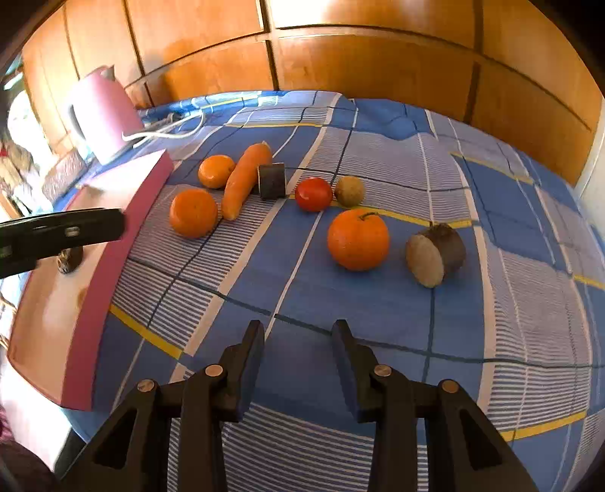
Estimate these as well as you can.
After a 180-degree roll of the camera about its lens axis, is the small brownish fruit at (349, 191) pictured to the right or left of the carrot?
left
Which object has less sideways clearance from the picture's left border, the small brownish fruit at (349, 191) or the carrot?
the carrot
